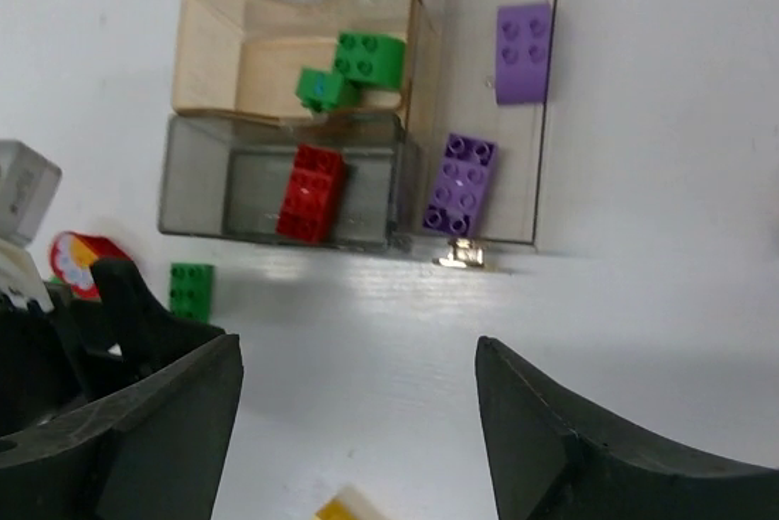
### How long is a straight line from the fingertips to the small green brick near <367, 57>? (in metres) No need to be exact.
0.27 metres.

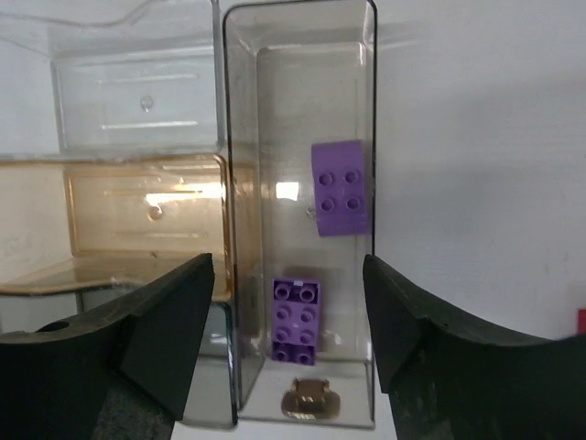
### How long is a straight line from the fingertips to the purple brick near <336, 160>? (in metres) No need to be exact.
0.10 metres.

